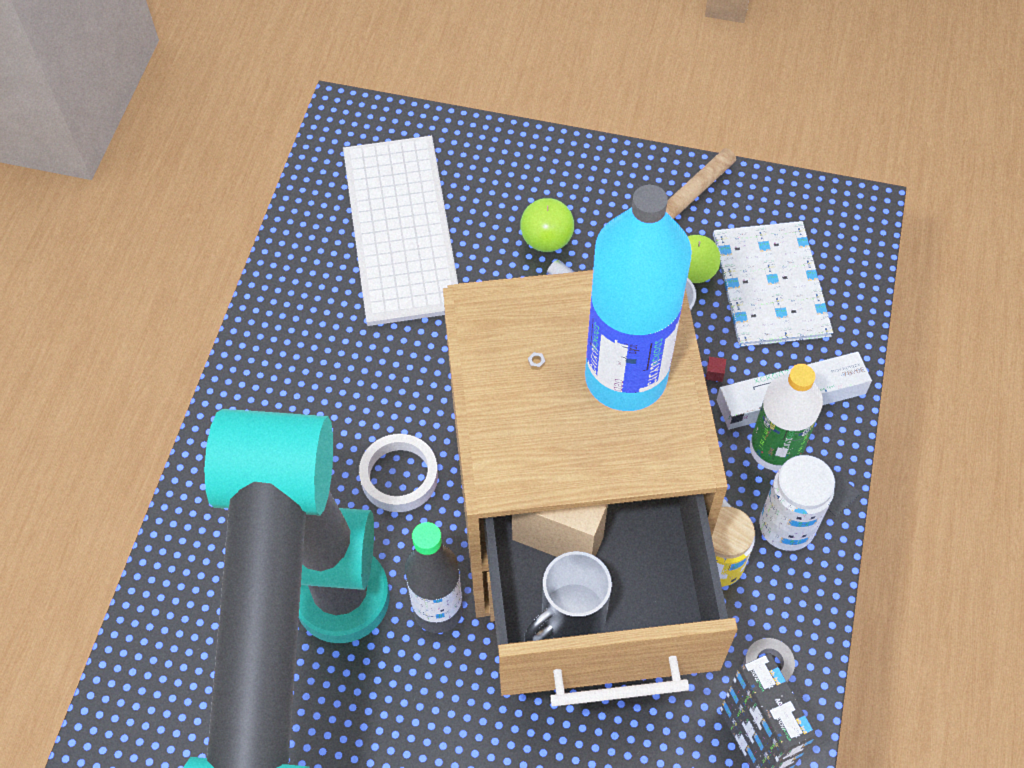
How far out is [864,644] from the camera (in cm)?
251.0

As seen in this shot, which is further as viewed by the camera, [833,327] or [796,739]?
[833,327]

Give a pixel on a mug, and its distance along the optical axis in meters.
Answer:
(572, 593), 1.482 meters

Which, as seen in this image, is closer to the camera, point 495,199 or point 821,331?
point 821,331

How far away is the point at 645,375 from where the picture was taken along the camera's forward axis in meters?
1.367

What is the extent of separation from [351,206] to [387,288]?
15.0cm

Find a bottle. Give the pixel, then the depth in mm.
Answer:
(433,581), 1501 mm

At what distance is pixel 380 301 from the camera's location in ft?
6.058

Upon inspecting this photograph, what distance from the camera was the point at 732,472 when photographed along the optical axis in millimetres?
1735

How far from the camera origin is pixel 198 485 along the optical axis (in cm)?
173.1

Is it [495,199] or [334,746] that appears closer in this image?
[334,746]

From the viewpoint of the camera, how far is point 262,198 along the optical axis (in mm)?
3011

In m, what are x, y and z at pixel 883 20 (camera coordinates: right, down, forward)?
(0.887, -0.868, 3.254)

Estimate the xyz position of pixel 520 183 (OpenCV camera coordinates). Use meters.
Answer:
(0.012, -0.288, 1.958)

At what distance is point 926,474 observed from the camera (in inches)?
105.36

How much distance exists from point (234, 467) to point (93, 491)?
5.322ft

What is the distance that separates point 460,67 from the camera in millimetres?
3191

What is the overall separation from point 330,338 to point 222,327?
0.148 m

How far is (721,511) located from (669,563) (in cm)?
12.6
